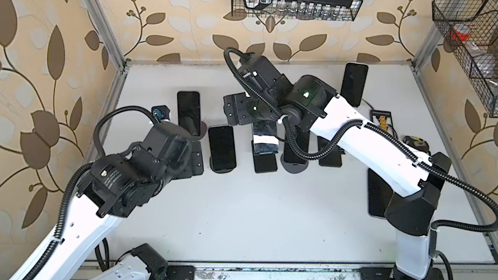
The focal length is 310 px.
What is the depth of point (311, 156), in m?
0.45
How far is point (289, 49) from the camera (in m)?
1.22
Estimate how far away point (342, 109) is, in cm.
50.0
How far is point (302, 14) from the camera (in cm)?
90.6
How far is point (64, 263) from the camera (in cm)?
39.8
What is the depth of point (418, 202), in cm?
44.2
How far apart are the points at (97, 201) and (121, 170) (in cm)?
5.0
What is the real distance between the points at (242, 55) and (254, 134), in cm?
33.8
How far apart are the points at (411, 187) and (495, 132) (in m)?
0.63
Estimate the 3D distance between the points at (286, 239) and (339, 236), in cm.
15.0
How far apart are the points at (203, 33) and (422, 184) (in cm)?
90.2
